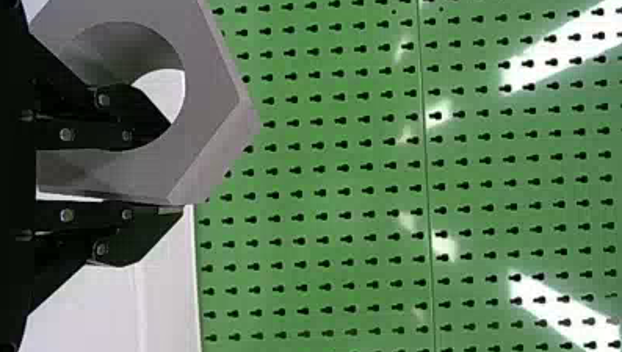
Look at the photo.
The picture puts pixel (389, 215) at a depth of 76.8 cm.
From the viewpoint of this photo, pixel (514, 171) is 72.7 cm away.
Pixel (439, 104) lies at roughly 73.7 cm from the camera.
